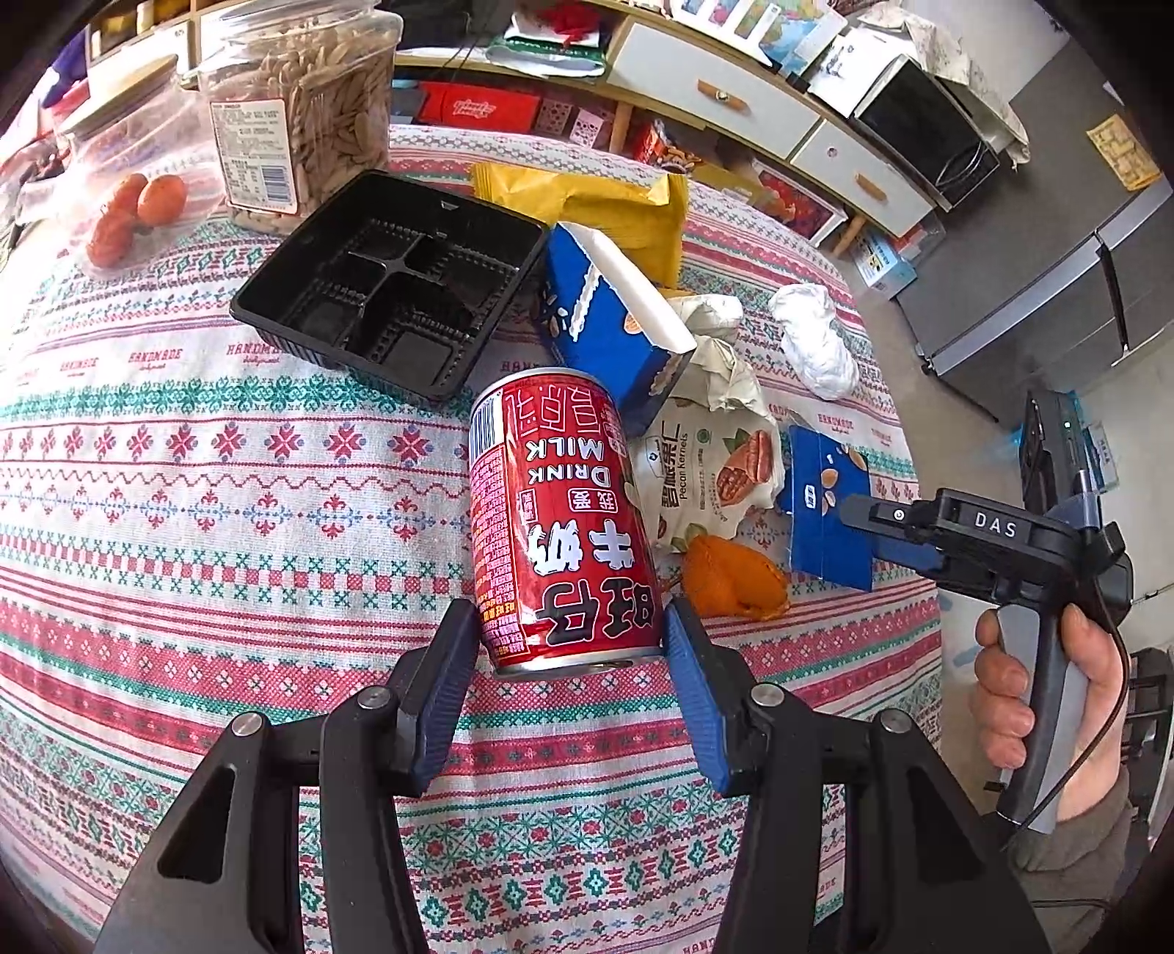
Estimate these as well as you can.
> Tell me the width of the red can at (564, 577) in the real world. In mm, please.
about 40 mm
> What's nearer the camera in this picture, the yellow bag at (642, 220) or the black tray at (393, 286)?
the black tray
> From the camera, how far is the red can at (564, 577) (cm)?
about 9.9 cm
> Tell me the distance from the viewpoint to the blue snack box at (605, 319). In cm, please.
about 18.3 cm
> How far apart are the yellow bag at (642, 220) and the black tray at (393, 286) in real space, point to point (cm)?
about 13.9 cm
